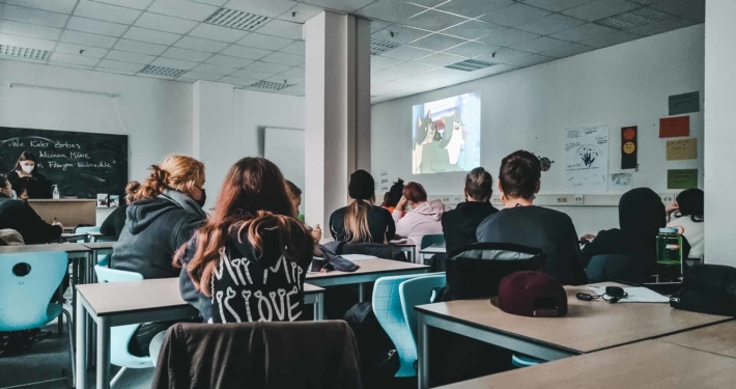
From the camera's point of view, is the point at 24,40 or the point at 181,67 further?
the point at 181,67

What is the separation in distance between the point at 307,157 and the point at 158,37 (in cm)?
211

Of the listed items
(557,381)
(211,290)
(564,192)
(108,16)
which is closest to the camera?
(557,381)

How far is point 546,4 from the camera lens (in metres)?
4.66

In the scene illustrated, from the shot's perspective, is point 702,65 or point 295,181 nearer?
point 702,65

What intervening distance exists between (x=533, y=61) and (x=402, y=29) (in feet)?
6.77

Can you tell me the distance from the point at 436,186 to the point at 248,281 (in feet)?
21.7

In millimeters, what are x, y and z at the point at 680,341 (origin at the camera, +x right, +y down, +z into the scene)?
(724, 341, 1214)

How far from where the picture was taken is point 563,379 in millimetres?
975

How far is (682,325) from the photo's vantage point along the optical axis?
53.6 inches

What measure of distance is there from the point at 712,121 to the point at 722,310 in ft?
3.09

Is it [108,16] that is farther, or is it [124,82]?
[124,82]

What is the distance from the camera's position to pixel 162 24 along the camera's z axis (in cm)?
520

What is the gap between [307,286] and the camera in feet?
6.94

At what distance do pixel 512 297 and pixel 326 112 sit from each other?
3904mm

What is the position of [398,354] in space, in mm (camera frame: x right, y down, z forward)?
(120, 625, 2053)

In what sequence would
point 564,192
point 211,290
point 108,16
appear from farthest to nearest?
1. point 564,192
2. point 108,16
3. point 211,290

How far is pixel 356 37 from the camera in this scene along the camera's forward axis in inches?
204

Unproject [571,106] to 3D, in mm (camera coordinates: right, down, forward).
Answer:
(2441, -1056, 6281)

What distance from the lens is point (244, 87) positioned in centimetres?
803

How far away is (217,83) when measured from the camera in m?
7.74

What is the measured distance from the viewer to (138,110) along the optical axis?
24.5 ft

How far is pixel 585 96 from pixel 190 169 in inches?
201
